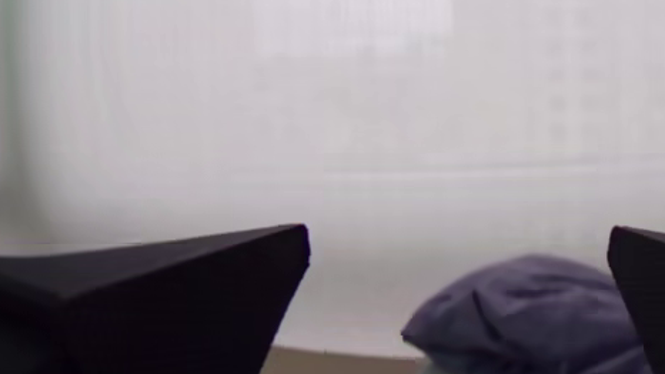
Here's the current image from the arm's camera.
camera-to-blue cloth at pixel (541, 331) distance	314 mm.
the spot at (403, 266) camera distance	596 mm.
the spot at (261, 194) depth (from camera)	633 mm.
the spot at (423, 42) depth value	520 mm.
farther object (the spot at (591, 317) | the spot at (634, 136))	The spot at (634, 136).
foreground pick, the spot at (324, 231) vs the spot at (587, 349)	The spot at (587, 349).
